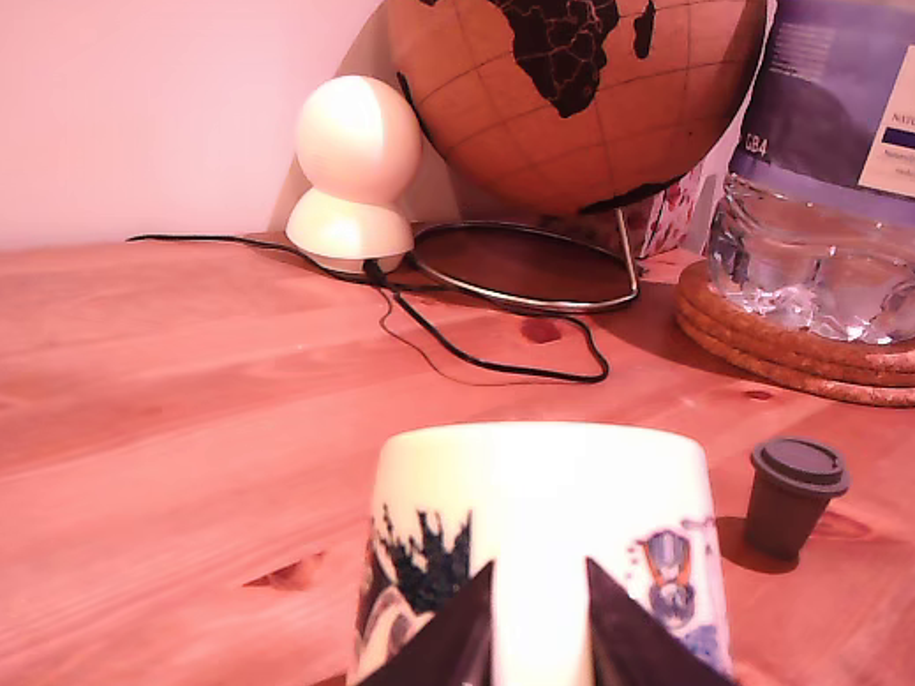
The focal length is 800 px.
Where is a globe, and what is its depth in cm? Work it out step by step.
Pixel: (573, 92)
Edge pixels: (408, 96), (743, 96)
Size in the image = 743 - 408 = 335 px
Actual size ≈ 20.3 cm
Depth = focal length × actual size / size in the image = 800 × 20.3 / 335 = 48.5 cm
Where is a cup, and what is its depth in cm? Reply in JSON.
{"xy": [533, 498], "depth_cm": 13.5}
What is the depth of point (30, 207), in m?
0.448
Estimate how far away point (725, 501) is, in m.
0.343
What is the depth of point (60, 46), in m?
0.425
